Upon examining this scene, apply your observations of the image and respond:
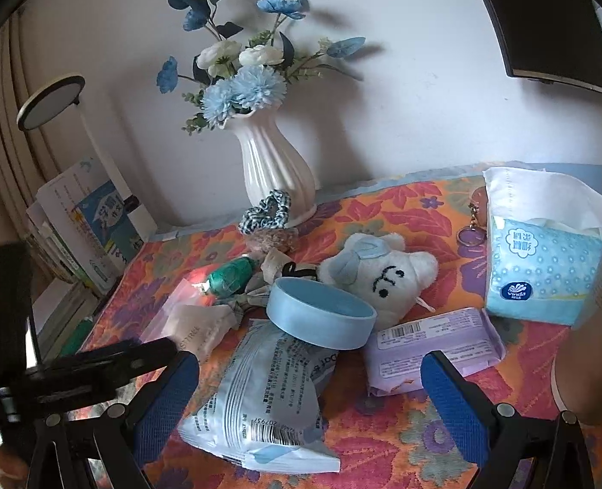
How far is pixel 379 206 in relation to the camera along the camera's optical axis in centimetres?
32.2

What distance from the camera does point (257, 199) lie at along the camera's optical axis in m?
0.34

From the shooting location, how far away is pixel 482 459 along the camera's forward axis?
0.135 ft

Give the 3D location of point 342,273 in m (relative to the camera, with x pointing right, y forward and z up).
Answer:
(0.031, 0.195, -0.022)

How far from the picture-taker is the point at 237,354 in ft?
0.44

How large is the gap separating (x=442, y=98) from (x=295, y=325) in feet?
1.28

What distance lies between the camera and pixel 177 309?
21.4cm

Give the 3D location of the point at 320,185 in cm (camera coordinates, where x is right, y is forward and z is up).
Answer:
(3.3, 44.9, 10.3)

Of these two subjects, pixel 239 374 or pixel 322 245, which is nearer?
pixel 239 374

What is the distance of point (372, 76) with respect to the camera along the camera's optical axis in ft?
1.07

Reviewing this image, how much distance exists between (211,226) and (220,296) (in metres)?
0.24

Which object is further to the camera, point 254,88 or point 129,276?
point 129,276

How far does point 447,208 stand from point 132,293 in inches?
19.31

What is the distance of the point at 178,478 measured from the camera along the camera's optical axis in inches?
4.45

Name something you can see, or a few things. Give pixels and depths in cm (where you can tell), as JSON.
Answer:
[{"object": "white plush bear", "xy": [384, 272], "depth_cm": 17.7}, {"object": "tissue pack", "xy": [542, 264]}, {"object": "keyring", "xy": [472, 230]}, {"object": "purple packet", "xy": [433, 346]}, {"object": "blue round lid", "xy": [320, 315], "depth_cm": 13.0}, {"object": "white-blue wipes packet", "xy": [262, 393], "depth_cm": 10.5}]

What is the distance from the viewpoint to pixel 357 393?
5.51 inches

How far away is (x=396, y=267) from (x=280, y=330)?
0.303ft

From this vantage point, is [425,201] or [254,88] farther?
[425,201]
